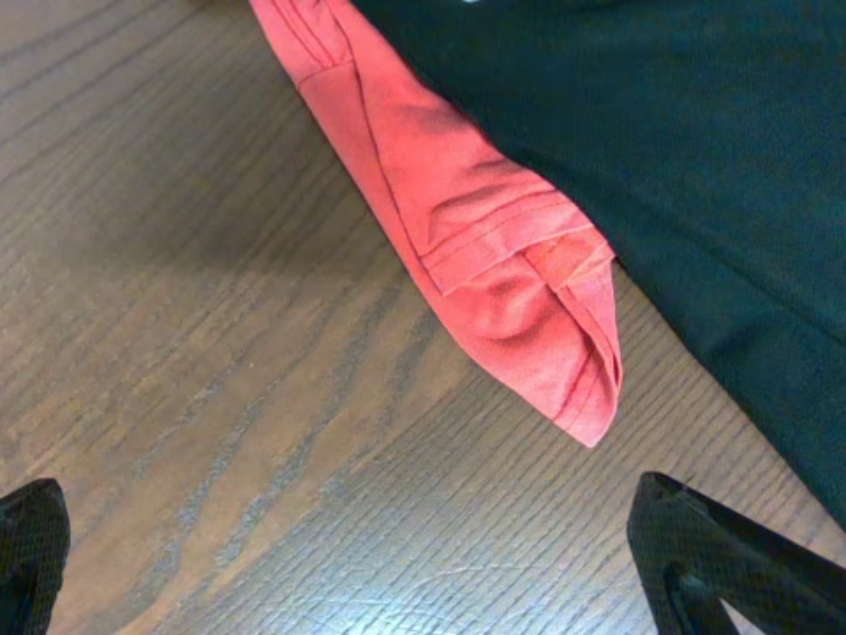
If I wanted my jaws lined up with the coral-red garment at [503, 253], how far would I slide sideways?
5.8 cm right

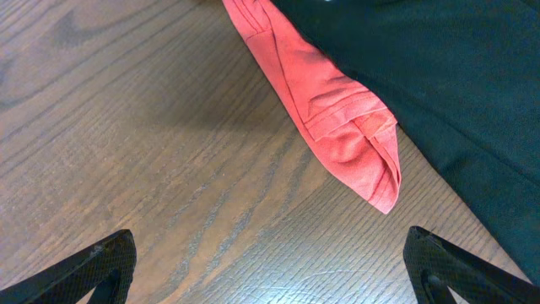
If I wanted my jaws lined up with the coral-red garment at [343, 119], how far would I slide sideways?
5.8 cm right

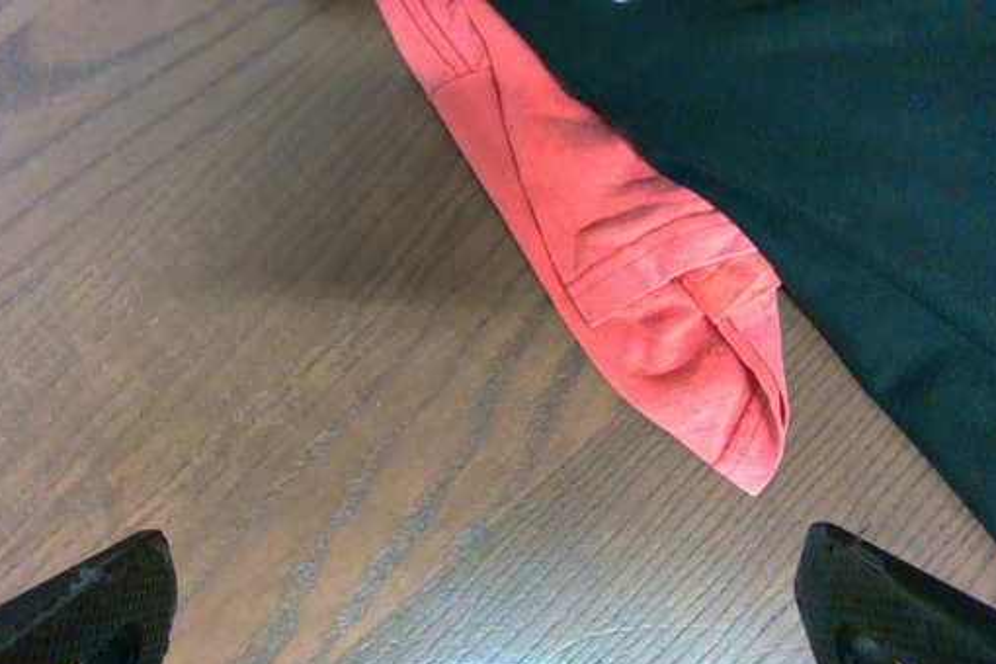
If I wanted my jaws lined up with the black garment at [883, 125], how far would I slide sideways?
14.4 cm right

